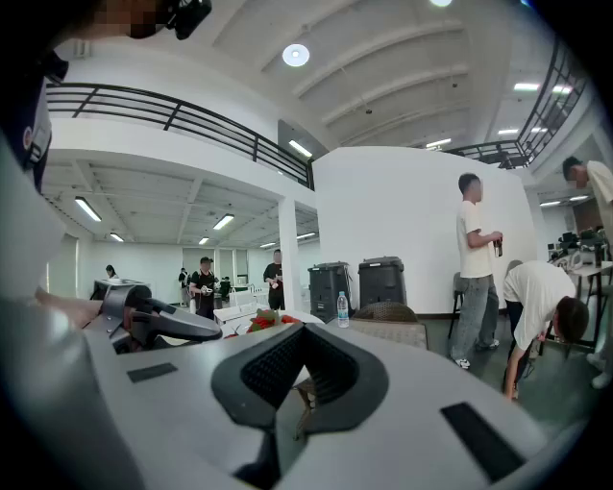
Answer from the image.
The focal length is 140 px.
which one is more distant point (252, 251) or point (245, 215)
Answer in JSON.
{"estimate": "point (252, 251)"}
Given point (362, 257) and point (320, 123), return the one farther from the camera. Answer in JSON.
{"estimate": "point (320, 123)"}
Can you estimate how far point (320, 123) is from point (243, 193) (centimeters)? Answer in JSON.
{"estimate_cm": 404}
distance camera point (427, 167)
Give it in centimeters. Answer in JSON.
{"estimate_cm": 191}
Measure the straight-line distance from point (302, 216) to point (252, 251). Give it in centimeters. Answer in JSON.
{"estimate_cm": 236}
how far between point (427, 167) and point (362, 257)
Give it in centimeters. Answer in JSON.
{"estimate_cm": 200}
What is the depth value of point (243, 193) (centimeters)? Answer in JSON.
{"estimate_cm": 258}
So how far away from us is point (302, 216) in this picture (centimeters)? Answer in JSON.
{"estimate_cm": 397}
